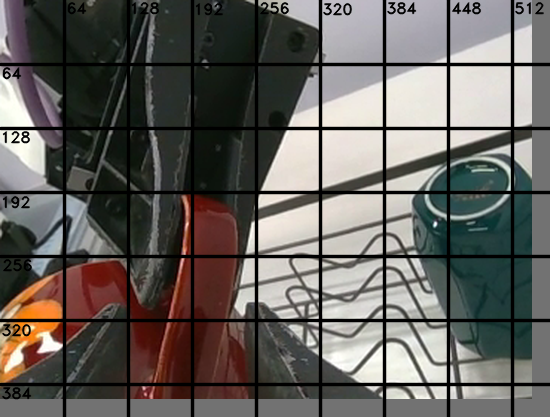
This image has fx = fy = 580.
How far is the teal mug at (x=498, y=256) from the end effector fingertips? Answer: I estimate 22.9 cm.
